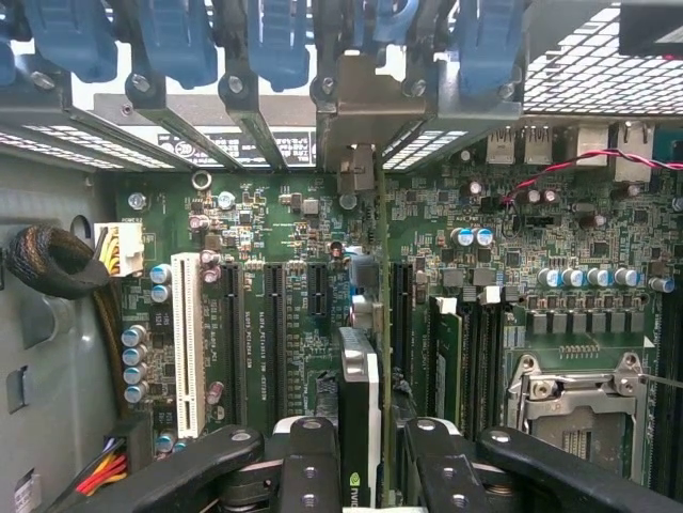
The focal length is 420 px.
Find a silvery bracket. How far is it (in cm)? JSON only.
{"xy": [369, 118], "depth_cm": 9.9}
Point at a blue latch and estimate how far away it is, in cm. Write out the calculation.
Position in the image: (272, 43)
Edge pixels: (249, 45), (305, 45)
Apparent size = 305 − 249 = 56 px
Real size ≈ 1.1 cm
Depth = focal length × real size ÷ apparent size = 420 × 1.1 ÷ 56 = 8.3 cm
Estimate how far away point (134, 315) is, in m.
0.202
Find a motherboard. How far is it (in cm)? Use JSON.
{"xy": [276, 246], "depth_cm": 20.4}
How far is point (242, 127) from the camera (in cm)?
11.3
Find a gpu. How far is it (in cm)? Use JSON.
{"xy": [361, 395], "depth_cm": 12.2}
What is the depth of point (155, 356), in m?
0.204
